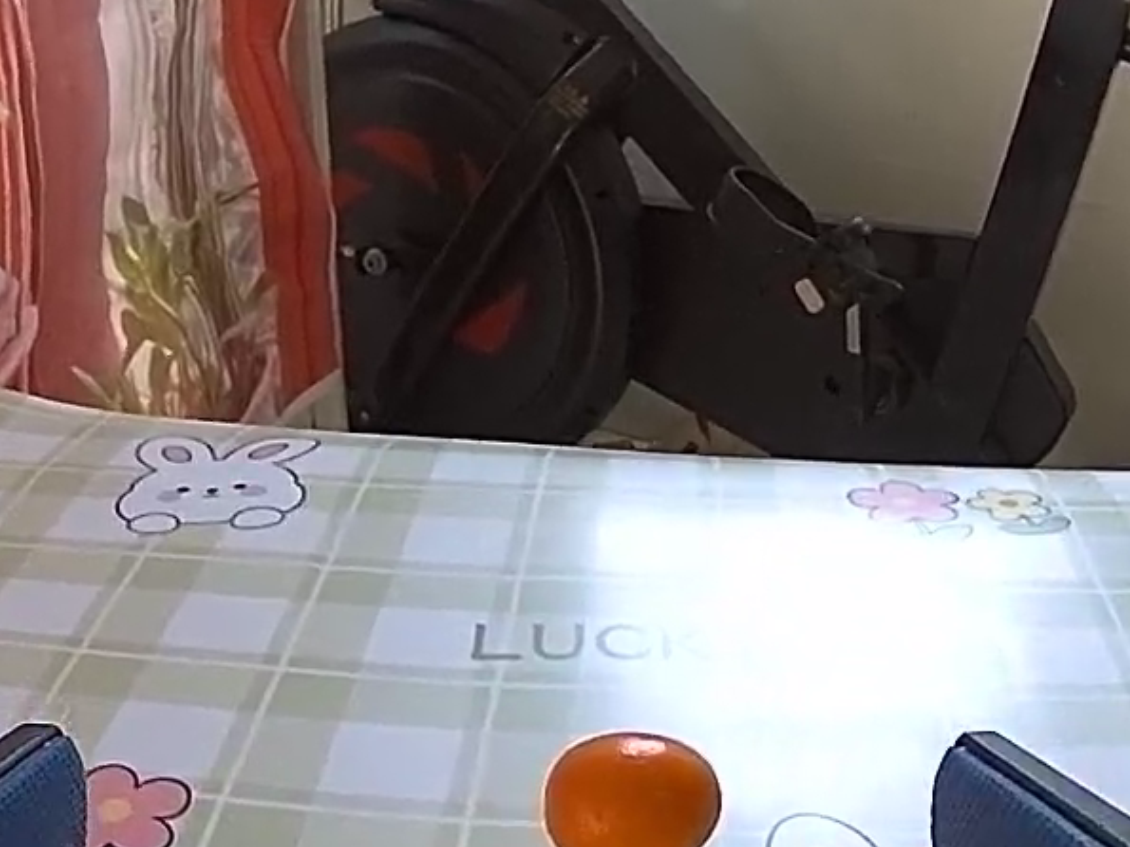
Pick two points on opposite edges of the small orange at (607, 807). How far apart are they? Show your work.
Real size ≈ 4.1 cm
Endpoints: (544, 807), (720, 807)
Size in the image = 720 - 544 = 176 px
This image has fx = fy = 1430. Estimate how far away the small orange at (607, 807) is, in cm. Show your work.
Distance = focal length * real size / size in the image = 1430 * 4.1 / 176 = 33.3 cm
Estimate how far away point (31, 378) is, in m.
0.793
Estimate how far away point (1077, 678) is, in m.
0.391
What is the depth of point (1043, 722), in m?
0.374
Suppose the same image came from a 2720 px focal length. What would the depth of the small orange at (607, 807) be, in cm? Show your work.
Distance = focal length * real size / size in the image = 2720 * 4.1 / 176 = 63.4 cm
